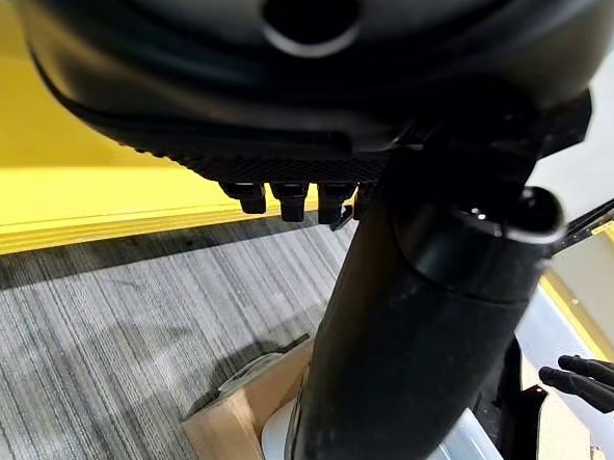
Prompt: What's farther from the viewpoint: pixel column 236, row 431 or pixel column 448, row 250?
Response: pixel column 236, row 431

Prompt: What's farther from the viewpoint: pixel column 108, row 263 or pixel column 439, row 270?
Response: pixel column 108, row 263

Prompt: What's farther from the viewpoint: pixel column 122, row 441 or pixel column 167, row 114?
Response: pixel column 122, row 441

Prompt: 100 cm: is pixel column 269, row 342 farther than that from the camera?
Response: No.

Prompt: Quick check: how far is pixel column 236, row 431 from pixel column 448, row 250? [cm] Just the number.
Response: 48.0

